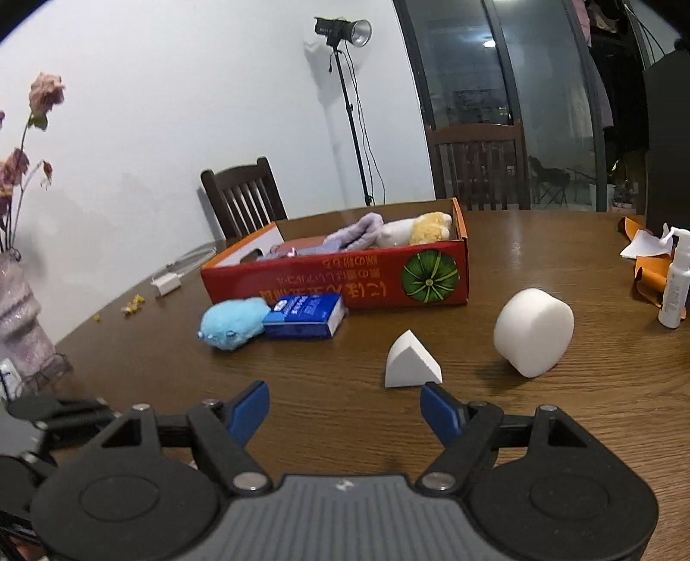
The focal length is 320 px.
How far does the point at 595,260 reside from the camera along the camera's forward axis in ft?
1.11

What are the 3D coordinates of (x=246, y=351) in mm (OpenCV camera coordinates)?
(-106, 42, 326)

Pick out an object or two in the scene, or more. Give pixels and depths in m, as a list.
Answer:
- white foam cylinder (533, 330): 0.185 m
- blue plush (231, 324): 0.320 m
- red box (345, 281): 0.335 m
- white foam wedge (410, 360): 0.221 m
- lilac plush (358, 231): 0.471 m
- blue packet (306, 322): 0.309 m

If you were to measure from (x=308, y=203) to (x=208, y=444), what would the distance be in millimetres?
1682

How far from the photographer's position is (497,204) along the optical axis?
1.18 meters

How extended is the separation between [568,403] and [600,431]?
0.04 metres

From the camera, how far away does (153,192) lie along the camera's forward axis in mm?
768

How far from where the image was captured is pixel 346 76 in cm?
153.0

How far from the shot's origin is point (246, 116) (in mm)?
1116

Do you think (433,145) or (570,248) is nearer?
(570,248)

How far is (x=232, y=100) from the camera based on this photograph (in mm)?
1023

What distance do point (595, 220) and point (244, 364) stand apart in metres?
0.66

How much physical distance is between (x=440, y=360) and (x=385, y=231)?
25.6cm

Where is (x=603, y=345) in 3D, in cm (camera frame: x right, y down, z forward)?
(22.2, 3.0, 21.0)

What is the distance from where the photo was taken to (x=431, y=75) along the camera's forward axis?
1.55m

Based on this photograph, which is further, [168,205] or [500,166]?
[500,166]

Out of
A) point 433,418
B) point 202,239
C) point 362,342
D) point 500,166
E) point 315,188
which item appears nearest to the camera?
point 433,418

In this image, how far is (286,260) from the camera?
1.129ft
